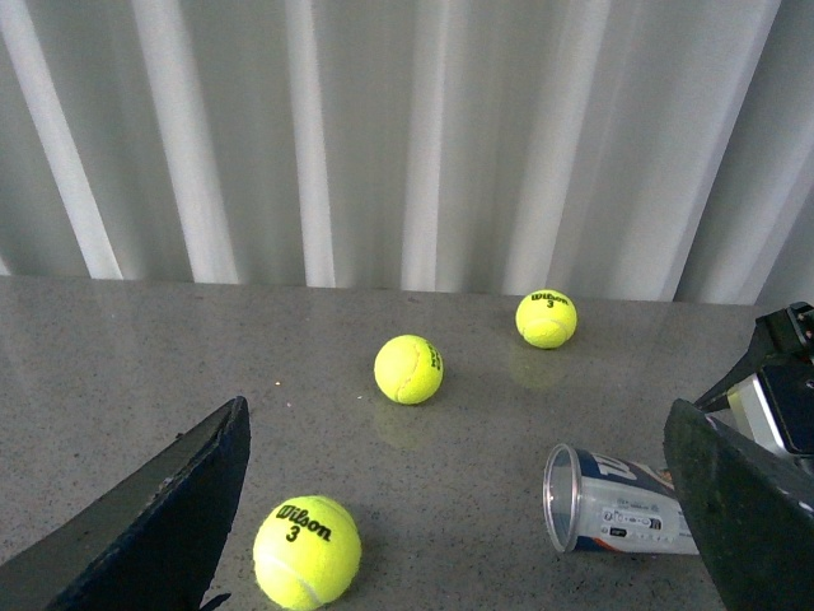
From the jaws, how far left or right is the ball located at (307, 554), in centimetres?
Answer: left 6.9
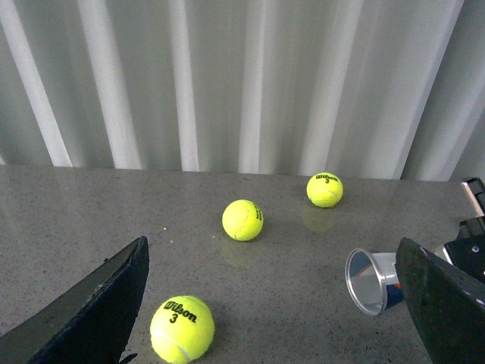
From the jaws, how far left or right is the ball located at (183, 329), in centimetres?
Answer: left 6.9
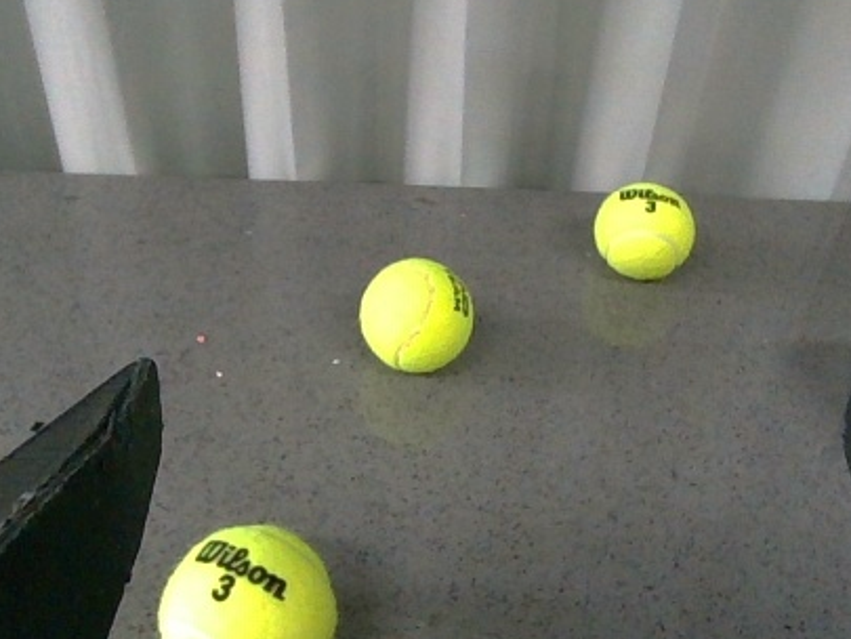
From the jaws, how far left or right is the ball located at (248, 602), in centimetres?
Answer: left 7.1
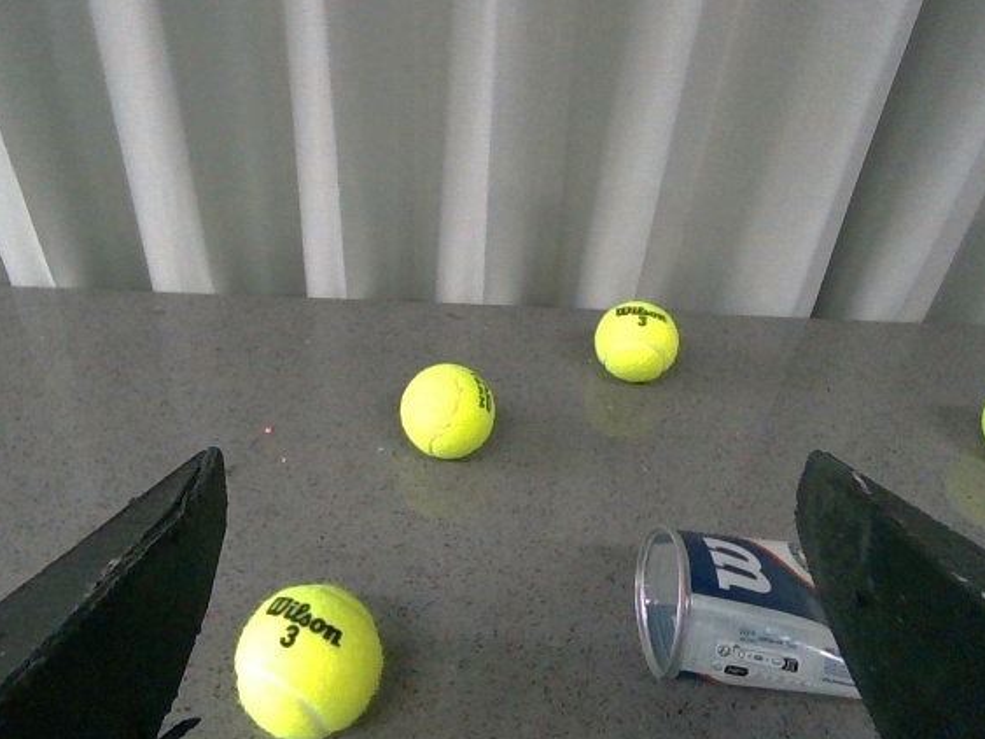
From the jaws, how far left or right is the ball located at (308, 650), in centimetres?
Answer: left 6.8
